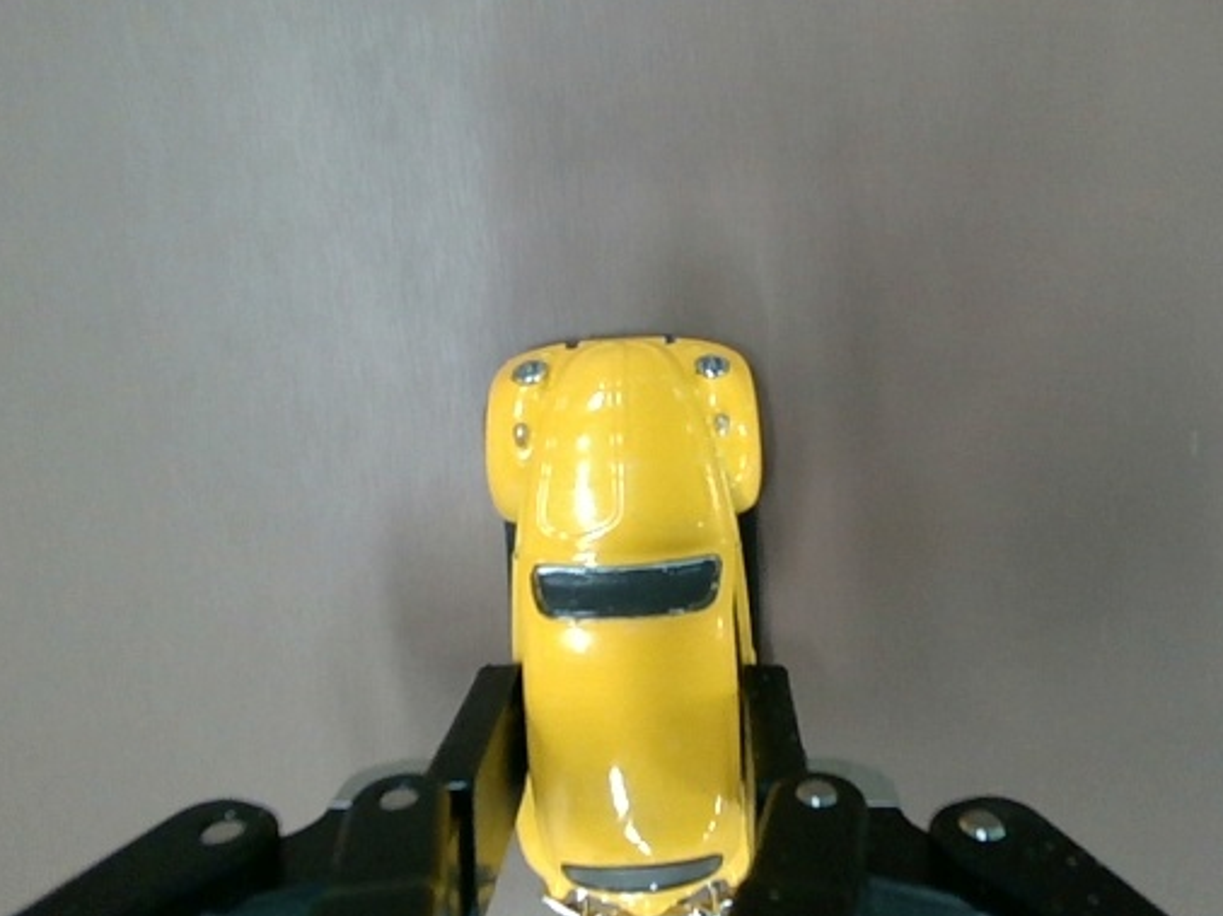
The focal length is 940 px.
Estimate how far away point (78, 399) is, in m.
0.168
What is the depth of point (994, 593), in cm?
18.0
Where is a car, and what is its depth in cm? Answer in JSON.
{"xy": [629, 607], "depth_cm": 14.3}
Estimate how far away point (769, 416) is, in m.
0.175
